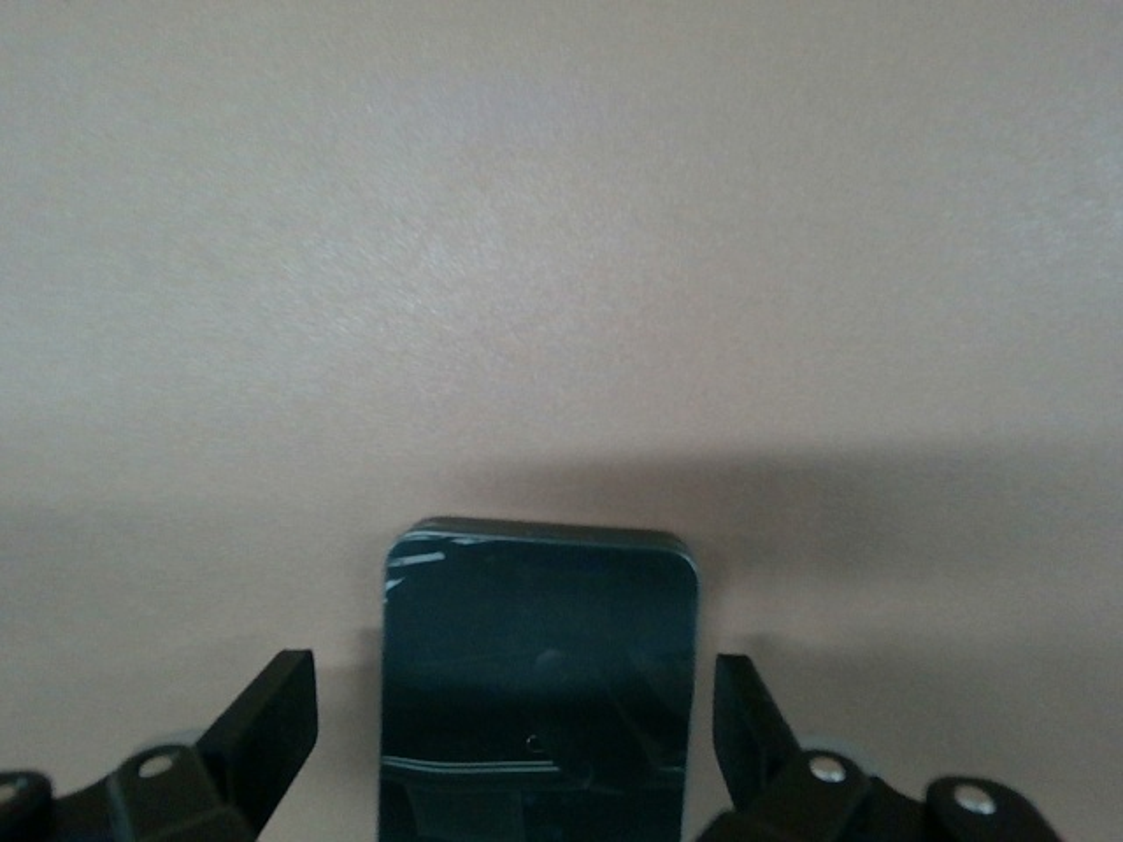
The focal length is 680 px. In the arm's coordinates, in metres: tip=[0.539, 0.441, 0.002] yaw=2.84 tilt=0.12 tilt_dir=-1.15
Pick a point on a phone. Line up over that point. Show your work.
Phone: at (539, 676)
Spot straight below the gripper: (521, 670)
Offset right in the picture ≈ 0.005 m
Offset up in the picture ≈ 0.001 m
Picture right, in the arm's axes = (cos(yaw), sin(yaw)) = (cos(2.84), sin(2.84)) = (-0.955, 0.297)
Picture up, in the arm's axes = (-sin(yaw), cos(yaw)) = (-0.297, -0.955)
Move = offset right * picture right + offset up * picture up = 0.005 * (-0.955, 0.297) + 0.001 * (-0.297, -0.955) = (-0.005, 0.001) m
New position = tip + move = (0.539, 0.441) + (-0.005, 0.001) = (0.534, 0.442) m
Distance to move = sqrt((-0.005)^2 + 0.001^2) = 0.005 m
Already lined up (within 0.02 m)? 0.005 < 0.02, so yes
